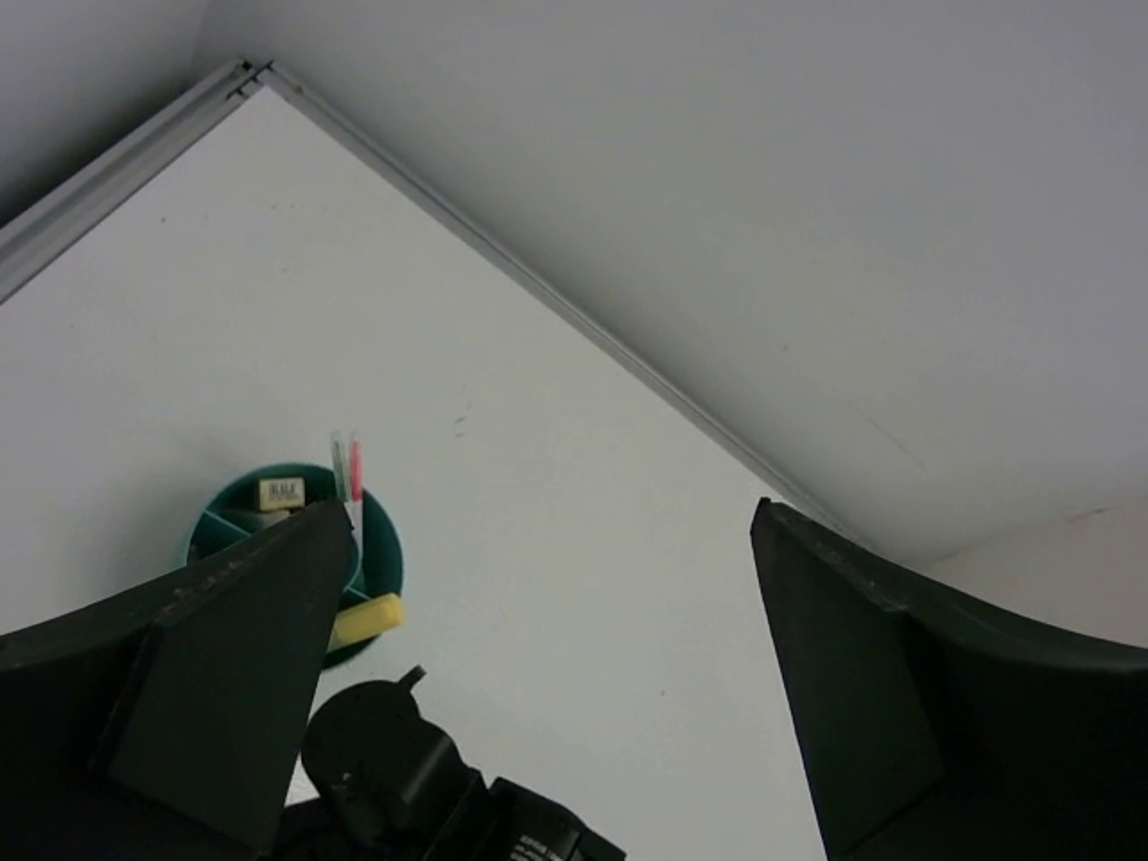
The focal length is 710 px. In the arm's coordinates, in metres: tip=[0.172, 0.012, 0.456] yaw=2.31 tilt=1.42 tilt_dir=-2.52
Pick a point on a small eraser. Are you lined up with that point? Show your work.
Small eraser: pixel (280, 494)
Where the gripper would land if lowered straight down: (147, 724)
Gap right in the picture ≈ 0.035 m
Gap up in the picture ≈ 0.152 m
Picture right, in the arm's axes = (cos(yaw), sin(yaw)) = (cos(2.31), sin(2.31)) = (-0.674, 0.739)
Picture up, in the arm's axes = (-sin(yaw), cos(yaw)) = (-0.739, -0.674)
Move = gap right × picture right + gap up × picture up = 0.035 × (-0.674, 0.739) + 0.152 × (-0.739, -0.674) = (-0.136, -0.077) m
Goal = tip + move = (0.172, 0.012) + (-0.136, -0.077) = (0.036, -0.065) m
Length of the move = √((-0.136)² + (-0.077)²) = 0.156 m
Lined up (within 0.02 m)? 0.156 ≥ 0.02, so no
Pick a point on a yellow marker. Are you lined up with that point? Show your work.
Yellow marker: pixel (361, 623)
Where the gripper would land if lowered straight down: (147, 724)
Gap right in the picture ≈ 0.100 m
Gap up in the picture ≈ 0.064 m
Picture right, in the arm's axes = (cos(yaw), sin(yaw)) = (cos(2.31), sin(2.31)) = (-0.674, 0.739)
Picture up, in the arm's axes = (-sin(yaw), cos(yaw)) = (-0.739, -0.674)
Move = gap right × picture right + gap up × picture up = 0.100 × (-0.674, 0.739) + 0.064 × (-0.739, -0.674) = (-0.115, 0.031) m
Goal = tip + move = (0.172, 0.012) + (-0.115, 0.031) = (0.057, 0.043) m
Length of the move = √((-0.115)² + 0.031²) = 0.119 m
Lined up (within 0.02 m)? 0.119 ≥ 0.02, so no
